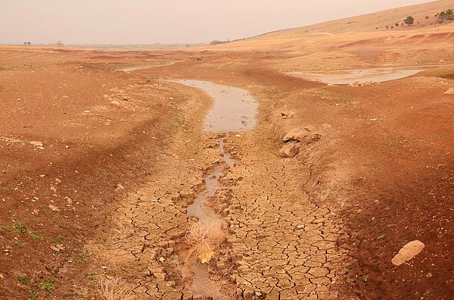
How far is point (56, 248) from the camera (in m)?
9.06
